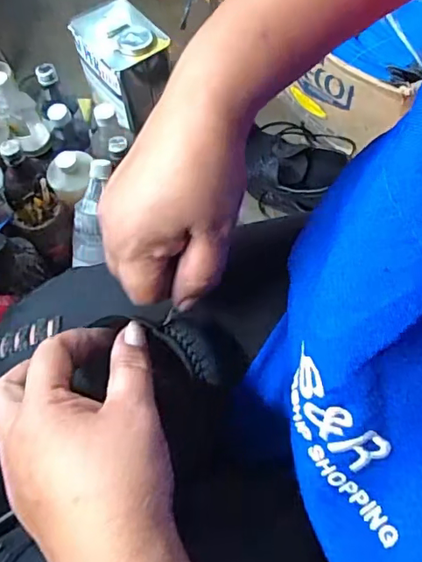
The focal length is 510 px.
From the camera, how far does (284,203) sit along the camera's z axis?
833 mm

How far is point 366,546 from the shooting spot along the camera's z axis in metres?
0.184

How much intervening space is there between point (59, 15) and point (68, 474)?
1123 mm

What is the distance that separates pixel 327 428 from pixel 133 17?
0.750 metres

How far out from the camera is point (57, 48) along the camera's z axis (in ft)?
3.415

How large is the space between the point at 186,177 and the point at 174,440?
0.165 metres

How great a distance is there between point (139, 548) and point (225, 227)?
13.7cm

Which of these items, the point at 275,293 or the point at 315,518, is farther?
the point at 275,293

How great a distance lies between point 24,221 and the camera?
72.4 cm

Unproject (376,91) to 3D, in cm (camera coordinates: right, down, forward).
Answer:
(24.5, -28.0, 69.6)

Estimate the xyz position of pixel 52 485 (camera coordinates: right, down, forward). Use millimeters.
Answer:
(-66, 80, 238)

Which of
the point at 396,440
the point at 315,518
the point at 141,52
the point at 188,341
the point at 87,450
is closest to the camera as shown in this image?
the point at 396,440

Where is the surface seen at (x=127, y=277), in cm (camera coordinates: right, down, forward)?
(-4.4, -0.5, 27.1)

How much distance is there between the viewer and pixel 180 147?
24.3cm

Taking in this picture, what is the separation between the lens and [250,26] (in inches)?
9.27

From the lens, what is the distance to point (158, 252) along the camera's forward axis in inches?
10.19

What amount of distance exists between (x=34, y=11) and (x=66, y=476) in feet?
3.767

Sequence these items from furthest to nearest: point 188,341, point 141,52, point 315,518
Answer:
point 141,52
point 188,341
point 315,518

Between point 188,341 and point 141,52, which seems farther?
point 141,52

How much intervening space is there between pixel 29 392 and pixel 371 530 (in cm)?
15.9

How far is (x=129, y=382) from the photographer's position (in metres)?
0.269

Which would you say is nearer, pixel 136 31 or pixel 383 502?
pixel 383 502

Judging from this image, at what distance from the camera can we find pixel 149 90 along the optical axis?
78.2 centimetres
